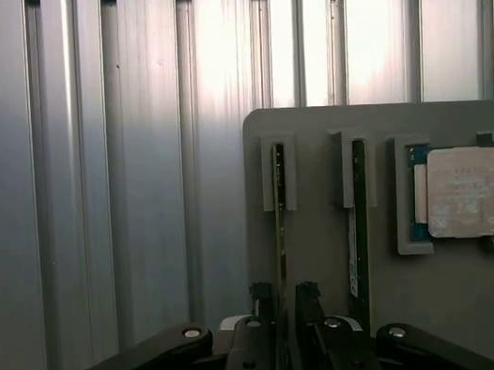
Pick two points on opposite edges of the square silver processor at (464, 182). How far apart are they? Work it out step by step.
Physical size ≈ 4.3 cm
Edges: (464, 147), (464, 237)
Size in pixels = 237 - 147 = 90 px
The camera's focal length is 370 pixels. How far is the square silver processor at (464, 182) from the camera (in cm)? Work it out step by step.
Distance = focal length * physical size / size in pixels = 370 * 4.3 / 90 = 17.7 cm
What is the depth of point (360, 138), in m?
0.165
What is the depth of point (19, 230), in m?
0.197
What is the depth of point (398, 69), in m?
0.195
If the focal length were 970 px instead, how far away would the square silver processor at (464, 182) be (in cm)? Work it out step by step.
Distance = focal length * physical size / size in pixels = 970 * 4.3 / 90 = 46.3 cm
